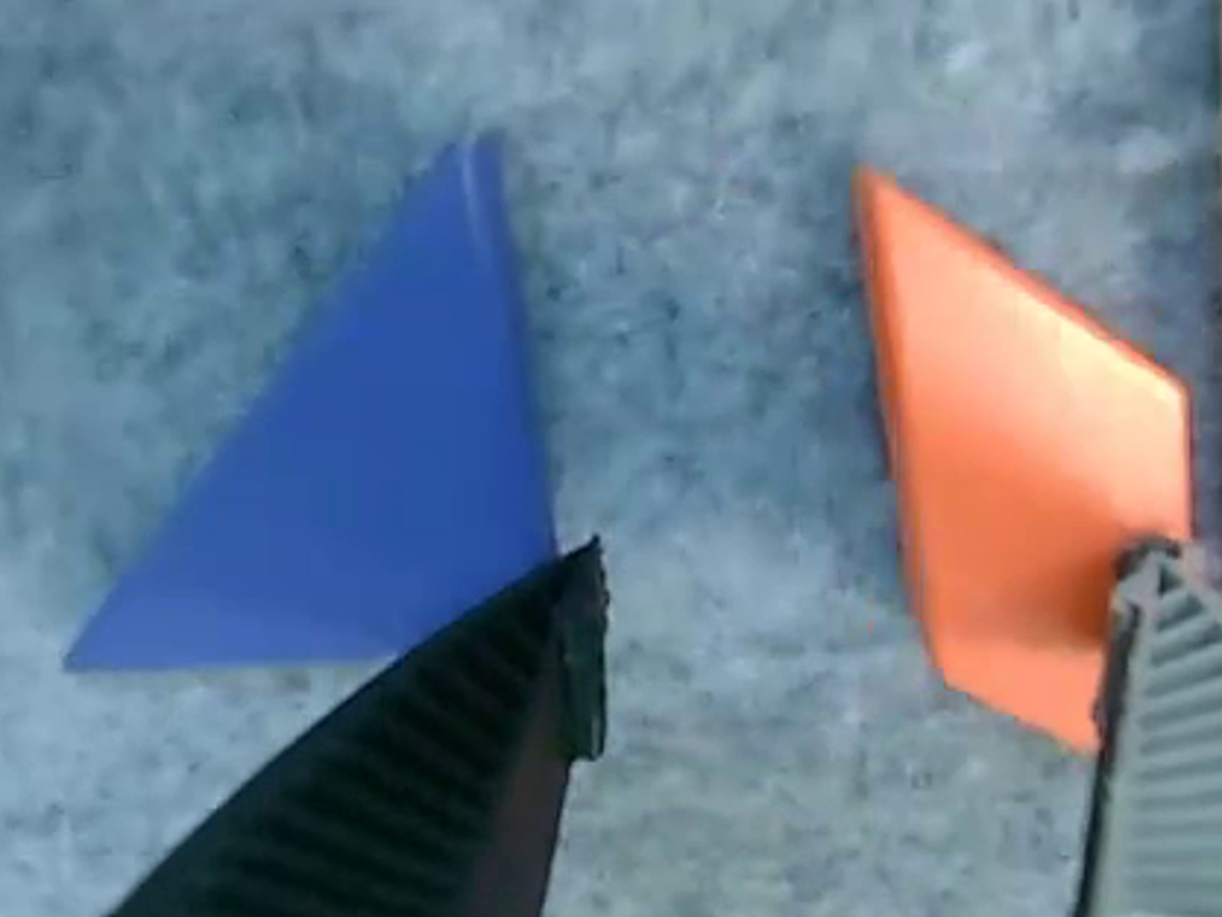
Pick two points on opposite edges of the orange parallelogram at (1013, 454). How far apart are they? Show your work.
Real size: about 2.4 cm
Endpoints: (896, 470), (1186, 431)
Size in the image = sqrt((1186 - 896)^2 + (470 - 431)^2) = 293 px
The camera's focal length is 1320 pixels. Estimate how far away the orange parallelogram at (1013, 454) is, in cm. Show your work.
Depth = focal length * real size / size in the image = 1320 * 2.4 / 293 = 10.8 cm
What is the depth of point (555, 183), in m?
0.11
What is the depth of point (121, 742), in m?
0.13
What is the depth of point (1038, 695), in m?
0.12
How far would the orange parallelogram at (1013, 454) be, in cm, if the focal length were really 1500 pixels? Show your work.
Depth = focal length * real size / size in the image = 1500 * 2.4 / 293 = 12.3 cm
